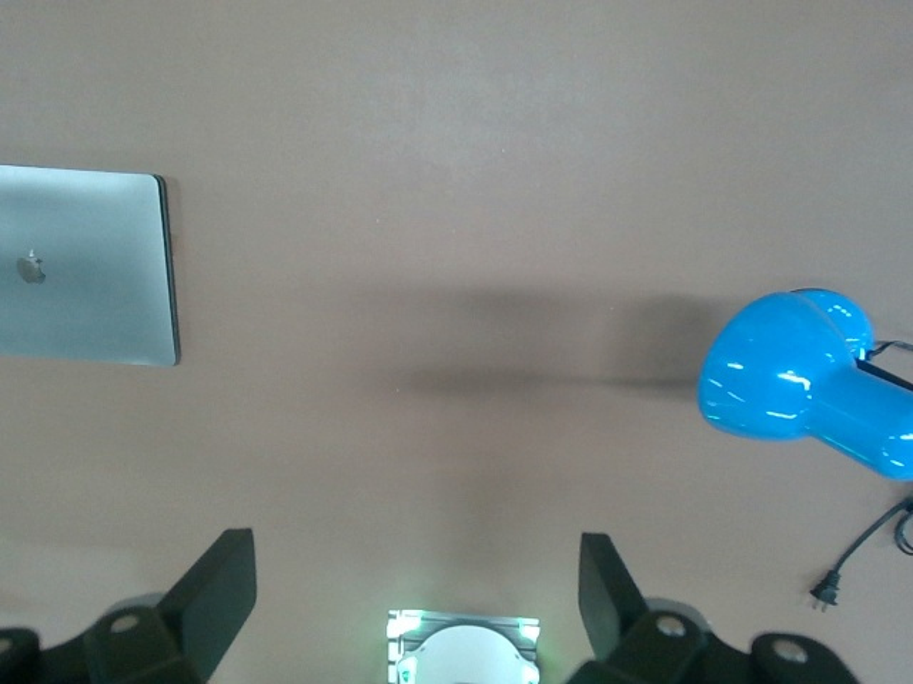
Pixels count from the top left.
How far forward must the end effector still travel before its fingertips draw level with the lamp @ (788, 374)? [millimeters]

204mm

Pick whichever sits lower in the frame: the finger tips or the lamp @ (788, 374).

the finger tips

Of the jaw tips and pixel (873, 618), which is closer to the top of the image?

the jaw tips

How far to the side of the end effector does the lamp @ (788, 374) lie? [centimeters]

right: 23.2cm

